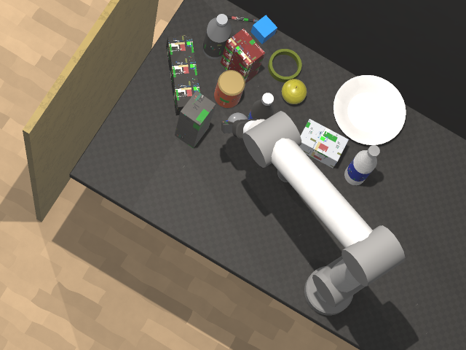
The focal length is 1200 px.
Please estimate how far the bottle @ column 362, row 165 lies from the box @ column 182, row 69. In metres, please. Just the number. 0.56
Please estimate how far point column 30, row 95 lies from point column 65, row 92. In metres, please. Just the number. 0.93
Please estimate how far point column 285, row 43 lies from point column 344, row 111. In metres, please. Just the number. 0.26
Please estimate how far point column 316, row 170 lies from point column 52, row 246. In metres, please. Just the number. 1.38
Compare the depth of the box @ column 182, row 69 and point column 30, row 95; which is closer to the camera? box @ column 182, row 69
